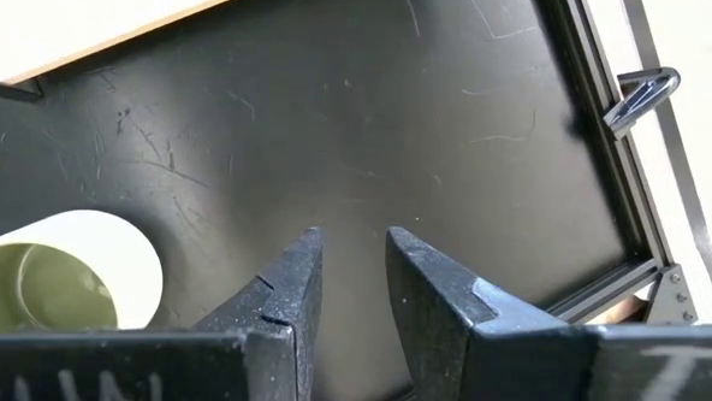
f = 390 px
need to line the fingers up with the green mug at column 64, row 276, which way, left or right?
left

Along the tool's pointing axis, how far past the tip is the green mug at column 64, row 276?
approx. 14.0 cm

